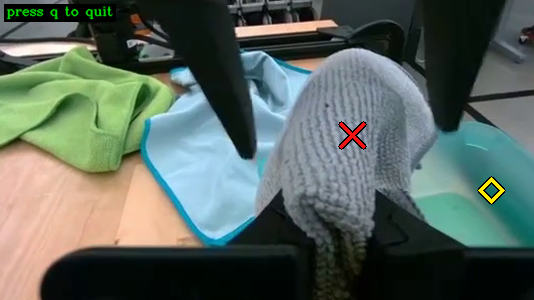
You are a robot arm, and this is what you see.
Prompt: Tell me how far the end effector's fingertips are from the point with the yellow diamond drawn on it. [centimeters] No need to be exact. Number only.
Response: 22

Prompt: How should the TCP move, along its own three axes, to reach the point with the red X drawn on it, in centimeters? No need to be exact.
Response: right 1, up 2 and back 2

